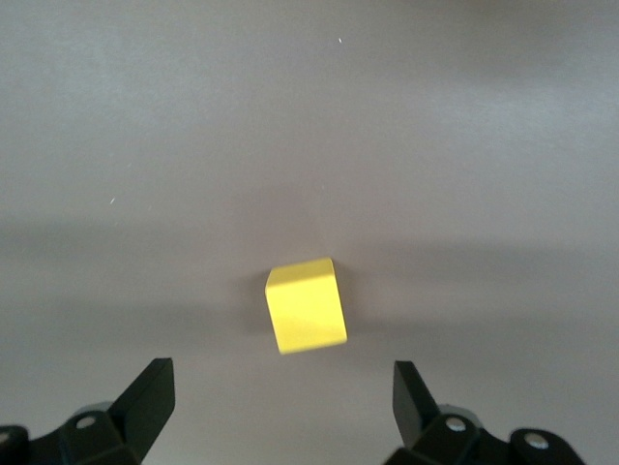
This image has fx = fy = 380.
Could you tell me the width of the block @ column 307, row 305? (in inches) 2.0 in
